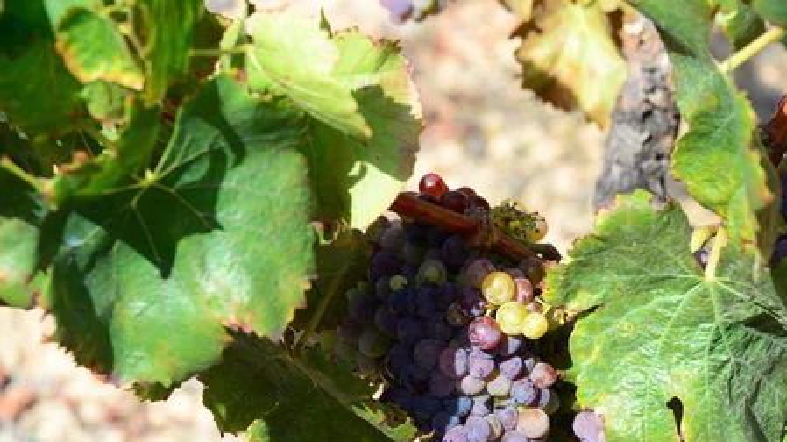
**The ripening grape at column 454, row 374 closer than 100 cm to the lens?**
Yep.

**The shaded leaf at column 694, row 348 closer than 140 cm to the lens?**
Yep.

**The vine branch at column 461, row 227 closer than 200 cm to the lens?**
Yep.

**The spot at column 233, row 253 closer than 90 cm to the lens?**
Yep.

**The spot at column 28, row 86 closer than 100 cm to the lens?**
Yep.

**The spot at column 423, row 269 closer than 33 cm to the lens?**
Nope.

